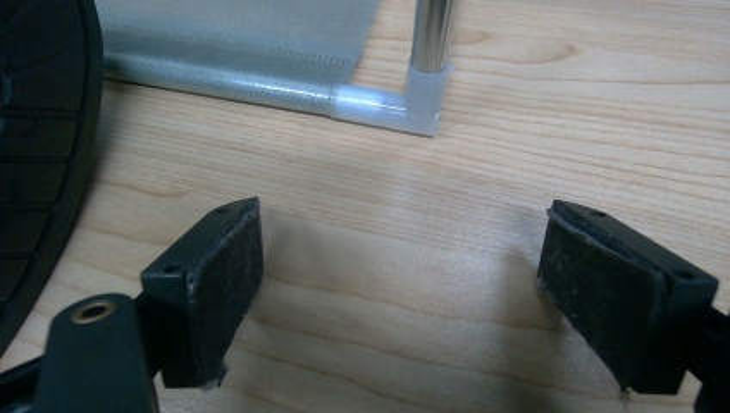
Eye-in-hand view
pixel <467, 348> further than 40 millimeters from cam Yes
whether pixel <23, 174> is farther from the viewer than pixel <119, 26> No
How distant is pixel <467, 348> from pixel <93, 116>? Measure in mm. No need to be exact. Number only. 129
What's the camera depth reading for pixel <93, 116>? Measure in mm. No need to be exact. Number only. 114
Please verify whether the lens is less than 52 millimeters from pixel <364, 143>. No
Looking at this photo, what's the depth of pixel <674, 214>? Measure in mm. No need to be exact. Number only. 114
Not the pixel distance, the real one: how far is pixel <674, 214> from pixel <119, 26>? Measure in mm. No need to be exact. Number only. 210
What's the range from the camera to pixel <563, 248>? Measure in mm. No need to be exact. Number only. 82
